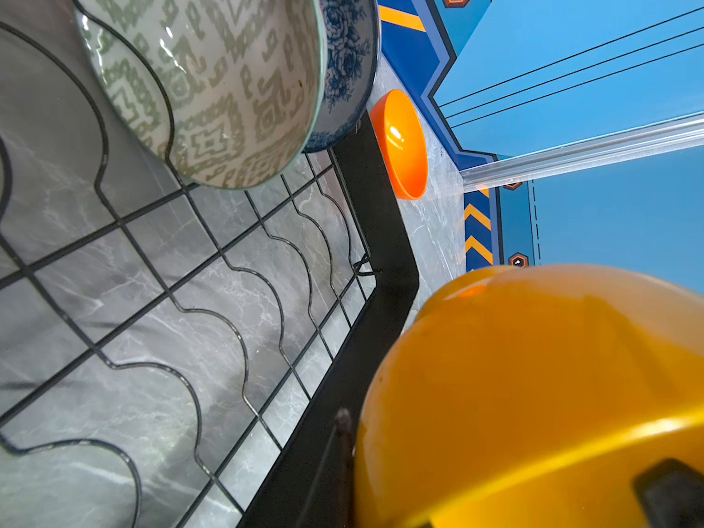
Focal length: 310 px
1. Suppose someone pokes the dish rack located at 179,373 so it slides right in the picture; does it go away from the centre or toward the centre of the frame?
toward the centre
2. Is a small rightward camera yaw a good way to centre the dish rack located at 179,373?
no
